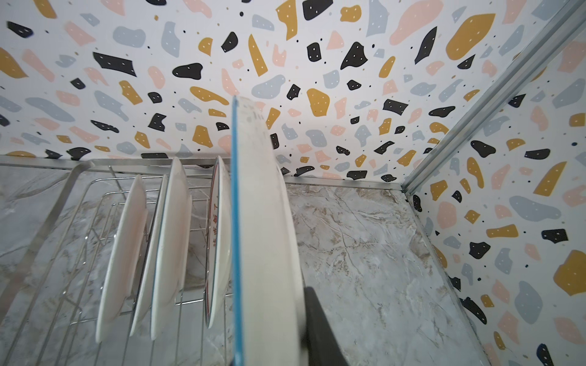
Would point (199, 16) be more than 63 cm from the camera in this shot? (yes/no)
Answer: no
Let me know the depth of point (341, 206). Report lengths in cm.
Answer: Its depth is about 49.4 cm.
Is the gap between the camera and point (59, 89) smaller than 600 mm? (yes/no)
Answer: yes
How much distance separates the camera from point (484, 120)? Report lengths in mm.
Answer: Looks like 423 mm.
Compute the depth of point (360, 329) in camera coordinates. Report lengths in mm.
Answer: Roughly 345 mm.
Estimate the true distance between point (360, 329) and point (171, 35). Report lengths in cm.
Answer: roughly 52.7 cm
